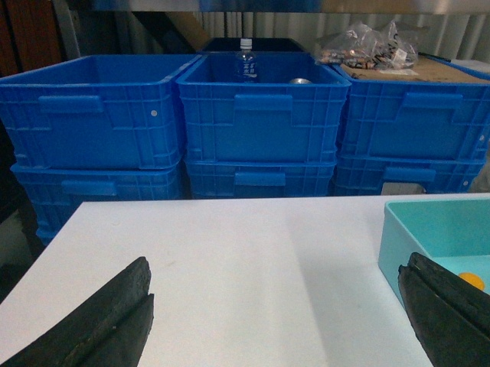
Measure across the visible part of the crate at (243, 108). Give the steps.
Physical size ≈ 29.0 cm
Edges: (184, 108), (341, 108)
Size in pixels = 341 - 184 = 157 px
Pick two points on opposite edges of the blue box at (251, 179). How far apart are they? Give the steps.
Physical size ≈ 29.1 cm
Edges: (189, 179), (328, 181)
Size in pixels = sqrt((328 - 189)^2 + (181 - 179)^2) = 139 px
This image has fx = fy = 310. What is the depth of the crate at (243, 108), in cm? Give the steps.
Distance from the camera = focal length * physical size / size in pixels = 310 * 29.0 / 157 = 57.3 cm
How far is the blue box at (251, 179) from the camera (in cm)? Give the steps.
Distance from the camera = focal length * physical size / size in pixels = 310 * 29.1 / 139 = 64.9 cm
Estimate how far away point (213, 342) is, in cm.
34.2
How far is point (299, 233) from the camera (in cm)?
51.4
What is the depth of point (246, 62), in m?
0.83
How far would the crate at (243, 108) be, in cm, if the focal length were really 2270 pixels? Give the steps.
Distance from the camera = focal length * physical size / size in pixels = 2270 * 29.0 / 157 = 419.3 cm
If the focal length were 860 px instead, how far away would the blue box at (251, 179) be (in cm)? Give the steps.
Distance from the camera = focal length * physical size / size in pixels = 860 * 29.1 / 139 = 180.0 cm
